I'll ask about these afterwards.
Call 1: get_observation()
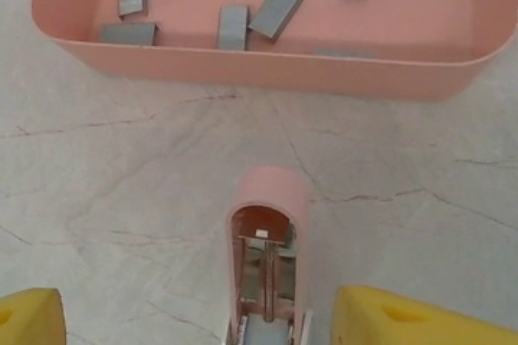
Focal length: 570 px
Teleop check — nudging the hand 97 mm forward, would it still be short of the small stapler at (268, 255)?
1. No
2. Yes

1

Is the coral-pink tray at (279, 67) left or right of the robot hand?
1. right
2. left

1

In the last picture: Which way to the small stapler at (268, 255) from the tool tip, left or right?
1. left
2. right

2

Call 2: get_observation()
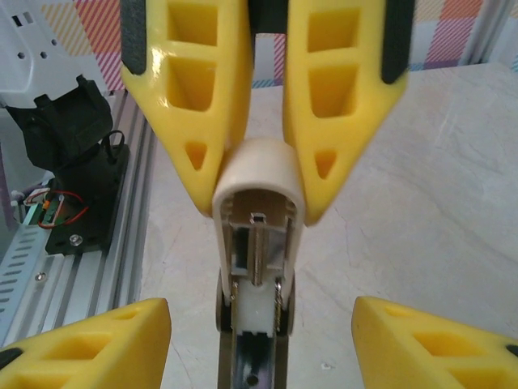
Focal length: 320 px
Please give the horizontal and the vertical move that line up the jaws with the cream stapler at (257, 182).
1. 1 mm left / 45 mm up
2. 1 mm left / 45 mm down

1

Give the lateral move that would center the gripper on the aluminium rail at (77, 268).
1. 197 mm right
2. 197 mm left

2

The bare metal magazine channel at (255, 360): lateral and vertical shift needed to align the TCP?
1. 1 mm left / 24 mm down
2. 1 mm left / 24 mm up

1

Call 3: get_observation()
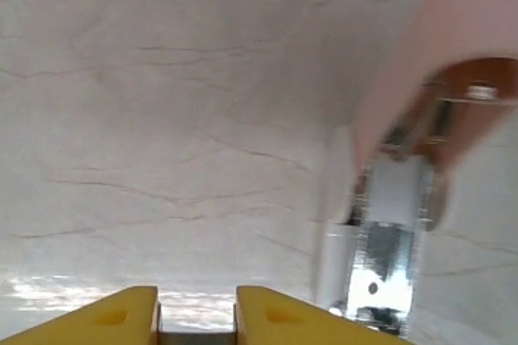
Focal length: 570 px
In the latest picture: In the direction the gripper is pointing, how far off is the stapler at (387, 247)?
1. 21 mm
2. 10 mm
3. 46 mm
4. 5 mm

3

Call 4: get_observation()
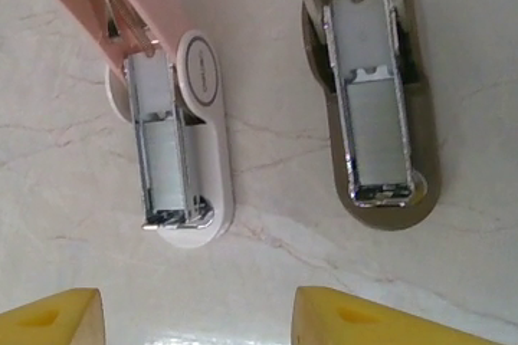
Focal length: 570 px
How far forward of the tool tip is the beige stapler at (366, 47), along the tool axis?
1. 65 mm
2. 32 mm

1

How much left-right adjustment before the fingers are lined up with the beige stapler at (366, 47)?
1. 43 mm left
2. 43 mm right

2

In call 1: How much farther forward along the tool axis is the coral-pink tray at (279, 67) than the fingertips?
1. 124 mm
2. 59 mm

1

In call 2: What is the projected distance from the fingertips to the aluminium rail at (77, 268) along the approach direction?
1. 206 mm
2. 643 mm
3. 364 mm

1

